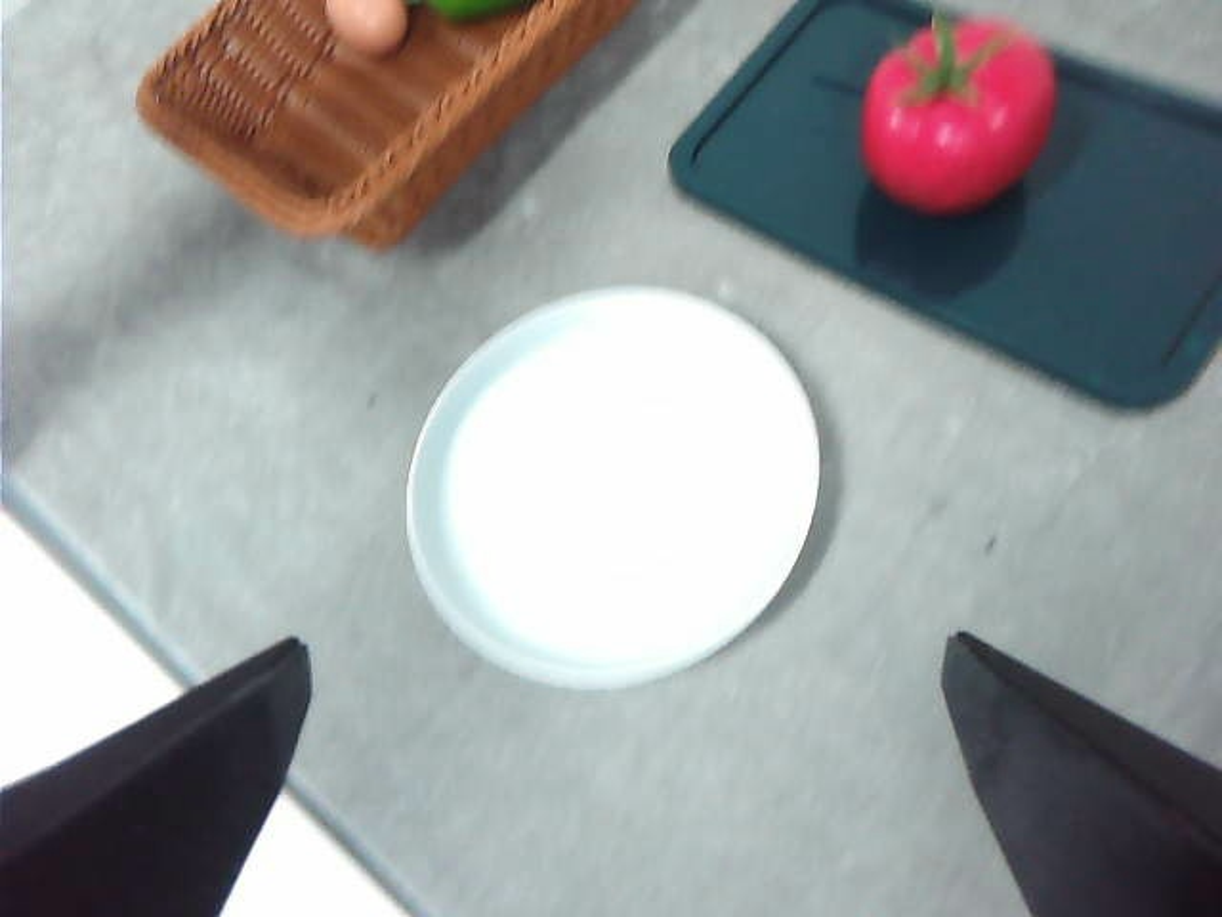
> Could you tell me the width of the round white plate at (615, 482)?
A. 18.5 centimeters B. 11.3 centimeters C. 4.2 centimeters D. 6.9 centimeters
A
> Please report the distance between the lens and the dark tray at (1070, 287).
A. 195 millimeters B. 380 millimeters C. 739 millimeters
B
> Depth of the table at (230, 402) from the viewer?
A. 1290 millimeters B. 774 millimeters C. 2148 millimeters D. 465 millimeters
D
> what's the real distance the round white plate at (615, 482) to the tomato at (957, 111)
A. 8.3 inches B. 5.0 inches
A
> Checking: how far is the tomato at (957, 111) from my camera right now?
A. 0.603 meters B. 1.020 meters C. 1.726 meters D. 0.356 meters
D
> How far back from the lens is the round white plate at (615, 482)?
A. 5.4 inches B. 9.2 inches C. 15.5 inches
C
